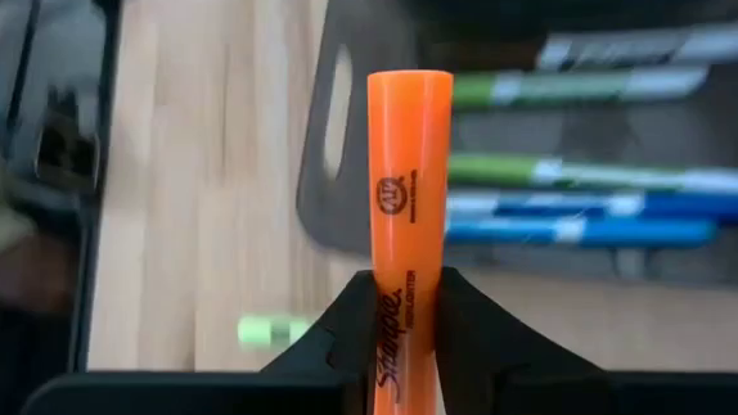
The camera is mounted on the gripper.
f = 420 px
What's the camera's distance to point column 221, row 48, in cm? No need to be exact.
30
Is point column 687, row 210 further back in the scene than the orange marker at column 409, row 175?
yes
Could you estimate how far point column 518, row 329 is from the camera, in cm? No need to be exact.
7
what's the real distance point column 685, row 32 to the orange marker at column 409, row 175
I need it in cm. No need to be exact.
19
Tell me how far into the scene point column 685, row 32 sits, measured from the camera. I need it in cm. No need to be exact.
20
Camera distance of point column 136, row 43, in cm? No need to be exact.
34
